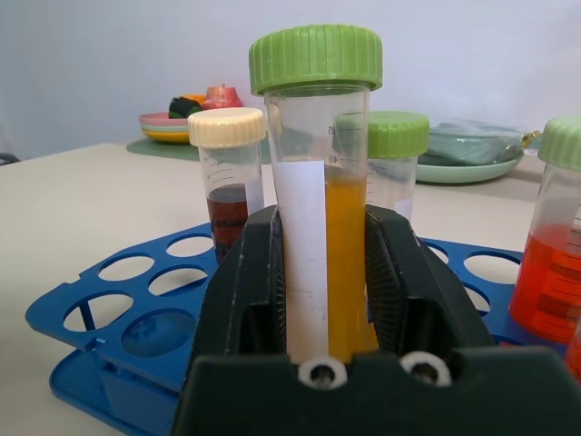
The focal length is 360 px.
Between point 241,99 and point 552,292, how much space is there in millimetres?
671

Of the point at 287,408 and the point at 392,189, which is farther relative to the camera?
the point at 392,189

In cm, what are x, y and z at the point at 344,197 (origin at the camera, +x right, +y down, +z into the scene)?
(1.4, -0.5, 8.8)

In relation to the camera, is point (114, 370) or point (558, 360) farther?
point (114, 370)

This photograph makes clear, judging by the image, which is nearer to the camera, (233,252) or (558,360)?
(558,360)

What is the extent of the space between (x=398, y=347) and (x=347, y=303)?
2.7cm

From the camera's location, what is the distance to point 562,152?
0.359ft

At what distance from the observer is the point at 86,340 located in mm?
123

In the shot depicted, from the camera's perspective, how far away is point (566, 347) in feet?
0.390

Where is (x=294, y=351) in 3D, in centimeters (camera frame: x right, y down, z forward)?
(0.2, 3.7, 9.7)

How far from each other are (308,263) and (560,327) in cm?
9.6

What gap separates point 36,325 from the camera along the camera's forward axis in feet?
0.442

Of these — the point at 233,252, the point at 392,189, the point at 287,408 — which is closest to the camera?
the point at 287,408

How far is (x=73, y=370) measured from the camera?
16.0 cm

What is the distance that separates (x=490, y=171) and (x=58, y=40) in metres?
0.985

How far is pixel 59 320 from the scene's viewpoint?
5.40 inches

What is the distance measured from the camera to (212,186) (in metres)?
0.159

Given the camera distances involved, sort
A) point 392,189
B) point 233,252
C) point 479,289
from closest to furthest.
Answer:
point 233,252, point 392,189, point 479,289

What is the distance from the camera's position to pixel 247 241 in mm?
80

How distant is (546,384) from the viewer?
0.162ft

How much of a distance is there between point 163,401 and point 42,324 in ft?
0.201

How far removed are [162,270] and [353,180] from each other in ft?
0.385

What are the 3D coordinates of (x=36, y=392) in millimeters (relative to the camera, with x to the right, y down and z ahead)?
(-108, 76, 154)
